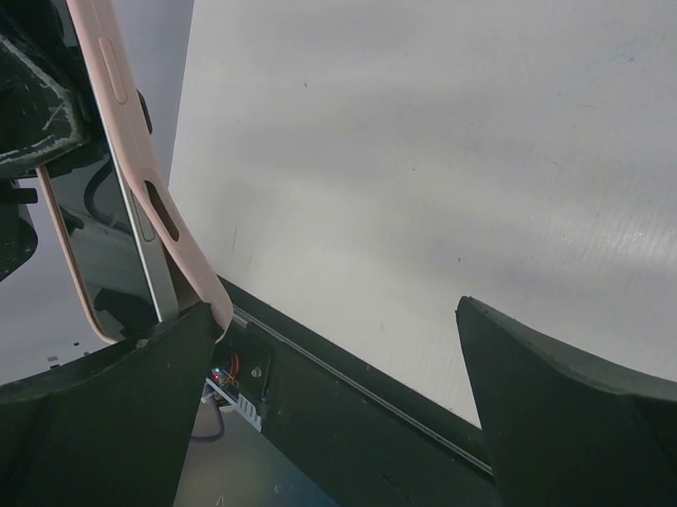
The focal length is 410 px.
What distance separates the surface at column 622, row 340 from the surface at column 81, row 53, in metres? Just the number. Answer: 0.336
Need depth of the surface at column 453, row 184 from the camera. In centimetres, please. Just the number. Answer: 36.2
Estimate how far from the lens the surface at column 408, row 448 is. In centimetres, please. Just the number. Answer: 38.9
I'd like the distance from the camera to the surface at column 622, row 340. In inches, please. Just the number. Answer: 11.1
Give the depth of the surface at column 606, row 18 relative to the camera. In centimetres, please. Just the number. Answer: 28.5
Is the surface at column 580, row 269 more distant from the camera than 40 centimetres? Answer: No
